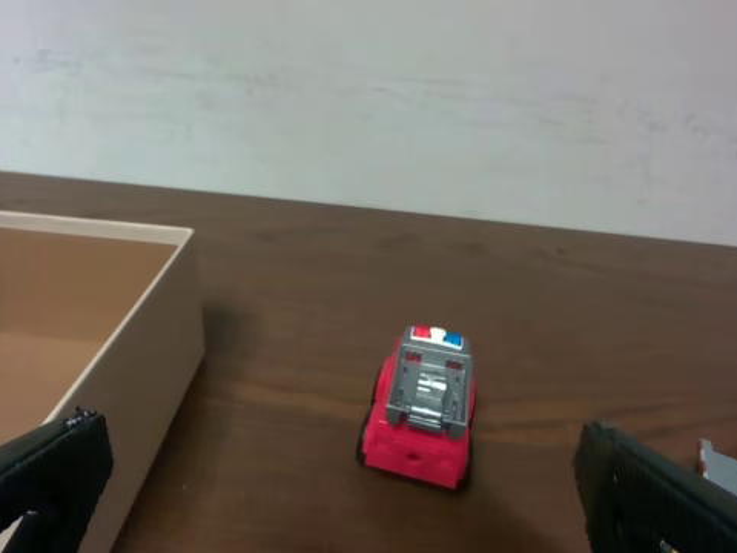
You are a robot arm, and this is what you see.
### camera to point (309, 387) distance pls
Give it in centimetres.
The camera is 34.1 centimetres from point (309, 387).

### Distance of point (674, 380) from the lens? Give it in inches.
Roughly 15.3 inches.

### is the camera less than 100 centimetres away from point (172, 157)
Yep

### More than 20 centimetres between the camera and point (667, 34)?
Yep

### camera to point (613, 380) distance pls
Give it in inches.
It's about 15.0 inches away.

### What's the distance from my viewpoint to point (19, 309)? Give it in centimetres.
34.3 centimetres.

